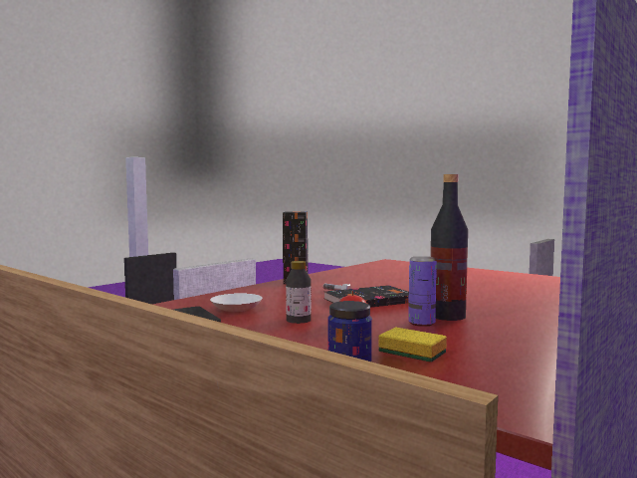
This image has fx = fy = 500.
**What's the camera's distance to the book at pixel (372, 295)?
A) 1.192 meters
B) 0.693 meters**
A)

**What's the camera's distance to the sponge at pixel (412, 344)?
A) 0.794 meters
B) 1.186 meters**
A)

**What's the camera's distance to the spot at (290, 308)?
A) 2.129 meters
B) 4.482 meters
C) 1.011 meters
D) 9.438 meters**
C)

**What's the camera's distance to the bowl at pixel (236, 300)?
A) 1.171 meters
B) 0.827 meters**
A)

